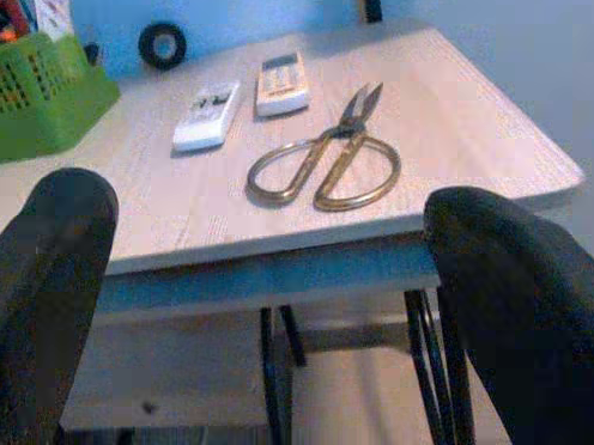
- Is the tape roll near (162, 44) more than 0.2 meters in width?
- No
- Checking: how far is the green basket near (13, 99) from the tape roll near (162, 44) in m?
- 0.253 meters
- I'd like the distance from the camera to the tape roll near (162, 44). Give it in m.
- 0.685 meters
